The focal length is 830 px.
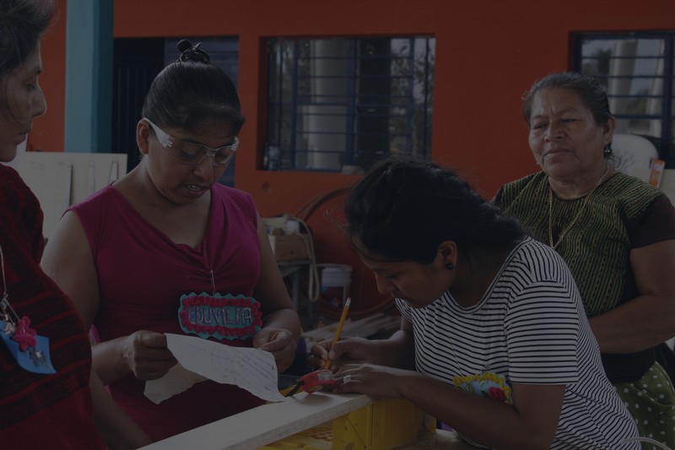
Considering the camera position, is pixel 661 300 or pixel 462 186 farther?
pixel 661 300

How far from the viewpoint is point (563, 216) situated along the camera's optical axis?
2.53 meters

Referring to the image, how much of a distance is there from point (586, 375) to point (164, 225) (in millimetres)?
1113

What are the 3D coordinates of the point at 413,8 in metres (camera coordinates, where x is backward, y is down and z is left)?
(-7.89, -2.05, -0.72)

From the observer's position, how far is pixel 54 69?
31.2ft

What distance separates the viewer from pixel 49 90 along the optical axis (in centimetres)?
950

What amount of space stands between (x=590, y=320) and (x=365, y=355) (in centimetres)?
66

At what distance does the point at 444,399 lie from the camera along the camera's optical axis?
72.7 inches

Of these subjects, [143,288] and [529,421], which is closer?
[529,421]

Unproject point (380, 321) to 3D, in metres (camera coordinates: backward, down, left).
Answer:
(-7.54, 0.87, -0.39)

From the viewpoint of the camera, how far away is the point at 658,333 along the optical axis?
7.72 feet

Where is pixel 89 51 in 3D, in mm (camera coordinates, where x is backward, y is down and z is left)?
(-5938, -1236, 1776)

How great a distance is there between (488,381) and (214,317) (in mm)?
738

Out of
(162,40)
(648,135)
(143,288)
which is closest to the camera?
(143,288)

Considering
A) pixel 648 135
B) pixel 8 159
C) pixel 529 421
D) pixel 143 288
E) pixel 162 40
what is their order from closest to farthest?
pixel 8 159, pixel 529 421, pixel 143 288, pixel 648 135, pixel 162 40

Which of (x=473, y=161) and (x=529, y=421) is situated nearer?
(x=529, y=421)

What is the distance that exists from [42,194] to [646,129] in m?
5.06

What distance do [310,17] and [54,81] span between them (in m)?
3.25

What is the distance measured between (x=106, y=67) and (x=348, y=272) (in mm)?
3178

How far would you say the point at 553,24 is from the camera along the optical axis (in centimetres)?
734

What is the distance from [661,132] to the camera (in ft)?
23.8

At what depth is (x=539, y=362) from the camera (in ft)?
5.73

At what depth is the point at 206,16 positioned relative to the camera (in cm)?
871
